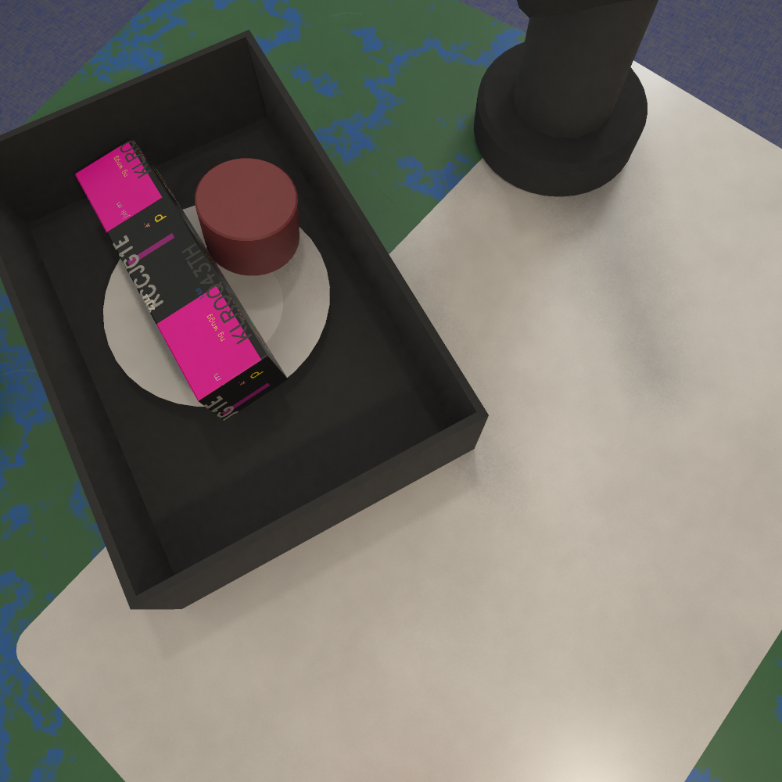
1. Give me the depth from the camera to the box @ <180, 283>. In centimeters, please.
38 centimetres
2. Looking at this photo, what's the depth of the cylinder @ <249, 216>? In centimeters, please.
39 centimetres
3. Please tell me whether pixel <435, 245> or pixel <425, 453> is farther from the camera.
pixel <435, 245>
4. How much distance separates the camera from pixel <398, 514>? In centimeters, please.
40 centimetres
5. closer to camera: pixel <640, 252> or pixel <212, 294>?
pixel <212, 294>
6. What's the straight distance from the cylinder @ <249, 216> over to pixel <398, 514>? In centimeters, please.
20 centimetres
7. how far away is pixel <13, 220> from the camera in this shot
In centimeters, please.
44 centimetres
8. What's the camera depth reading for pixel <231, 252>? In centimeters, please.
39 centimetres
